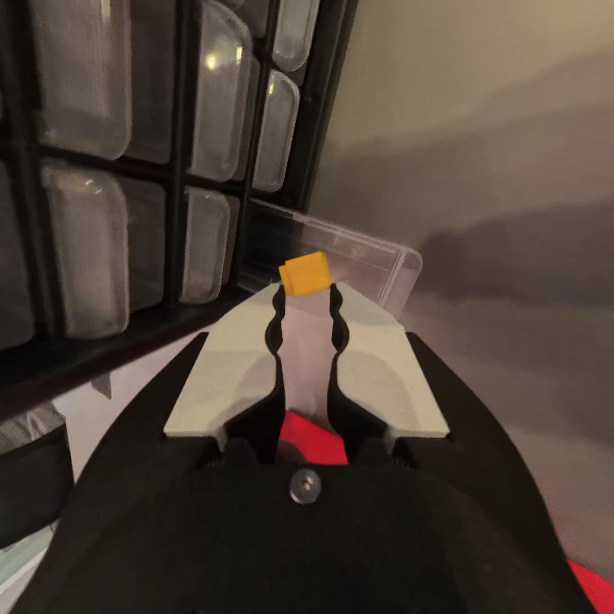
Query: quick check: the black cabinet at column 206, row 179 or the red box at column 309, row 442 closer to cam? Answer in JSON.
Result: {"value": "black cabinet"}
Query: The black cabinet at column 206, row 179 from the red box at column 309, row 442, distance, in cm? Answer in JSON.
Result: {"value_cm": 21.5}
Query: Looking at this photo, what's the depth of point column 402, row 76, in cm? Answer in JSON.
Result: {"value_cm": 15.5}
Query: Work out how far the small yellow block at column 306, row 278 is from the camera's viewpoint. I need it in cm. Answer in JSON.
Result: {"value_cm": 13.2}
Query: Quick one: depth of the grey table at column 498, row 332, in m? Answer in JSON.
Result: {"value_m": 0.172}
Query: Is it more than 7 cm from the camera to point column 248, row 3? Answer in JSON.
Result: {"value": true}
